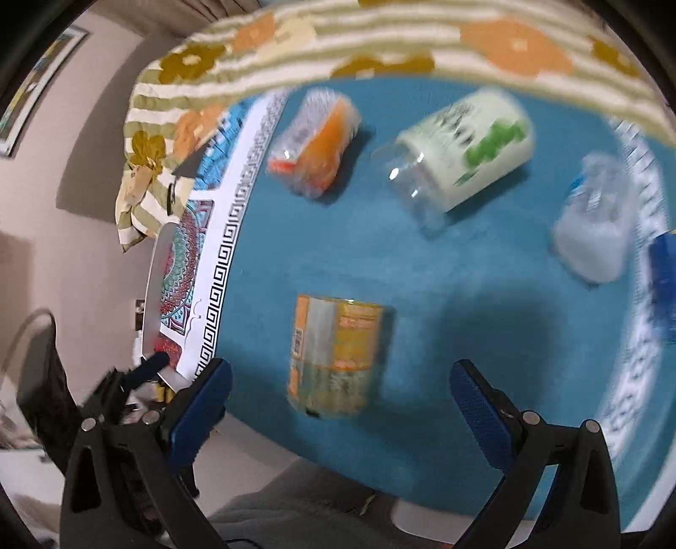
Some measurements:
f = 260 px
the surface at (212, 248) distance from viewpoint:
11.3 inches
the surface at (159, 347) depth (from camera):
12.3 inches
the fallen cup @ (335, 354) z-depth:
5.9 inches
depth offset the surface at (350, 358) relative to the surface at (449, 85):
-1.3 inches
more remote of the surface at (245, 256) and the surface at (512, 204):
the surface at (245, 256)
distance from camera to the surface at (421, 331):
7.3 inches
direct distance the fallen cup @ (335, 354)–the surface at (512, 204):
6.7 inches
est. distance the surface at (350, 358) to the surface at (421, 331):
2.5 inches
